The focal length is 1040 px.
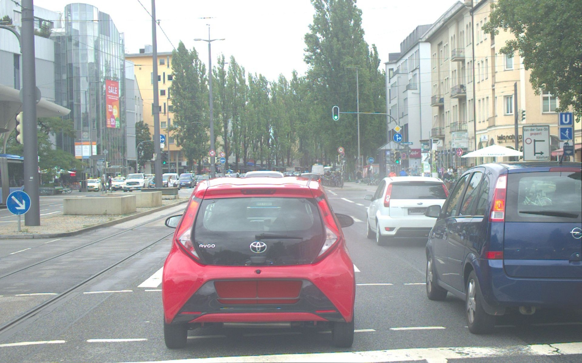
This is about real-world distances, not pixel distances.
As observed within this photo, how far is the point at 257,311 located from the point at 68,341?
2168 millimetres

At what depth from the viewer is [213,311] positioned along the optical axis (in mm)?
8162

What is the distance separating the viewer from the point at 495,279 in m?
9.04

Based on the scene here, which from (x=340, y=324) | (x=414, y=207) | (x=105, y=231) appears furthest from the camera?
(x=105, y=231)

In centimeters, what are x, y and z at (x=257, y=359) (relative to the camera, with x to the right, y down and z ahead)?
(-26, 147, 844)

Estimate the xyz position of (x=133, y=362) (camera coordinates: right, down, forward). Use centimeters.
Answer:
(-124, 147, 827)

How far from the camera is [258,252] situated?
8135mm

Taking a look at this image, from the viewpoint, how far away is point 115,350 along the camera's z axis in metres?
8.81

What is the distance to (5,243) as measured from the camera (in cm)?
2294

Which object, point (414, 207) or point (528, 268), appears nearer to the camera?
point (528, 268)

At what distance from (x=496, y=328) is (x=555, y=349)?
0.53 meters

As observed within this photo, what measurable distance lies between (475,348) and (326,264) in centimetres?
173

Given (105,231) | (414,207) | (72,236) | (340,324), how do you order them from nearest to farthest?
1. (340,324)
2. (414,207)
3. (72,236)
4. (105,231)

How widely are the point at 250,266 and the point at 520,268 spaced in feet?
7.77

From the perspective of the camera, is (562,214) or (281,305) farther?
(562,214)

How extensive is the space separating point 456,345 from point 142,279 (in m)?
6.63

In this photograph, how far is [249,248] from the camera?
8.10 meters

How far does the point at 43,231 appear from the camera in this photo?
25.2 metres

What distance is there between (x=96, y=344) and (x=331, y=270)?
7.72ft

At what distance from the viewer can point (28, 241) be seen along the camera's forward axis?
76.0 ft

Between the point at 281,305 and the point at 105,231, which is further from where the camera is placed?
the point at 105,231

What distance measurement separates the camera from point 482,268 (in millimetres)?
8988

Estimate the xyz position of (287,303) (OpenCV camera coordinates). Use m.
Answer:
(-0.01, 0.98, 8.12)
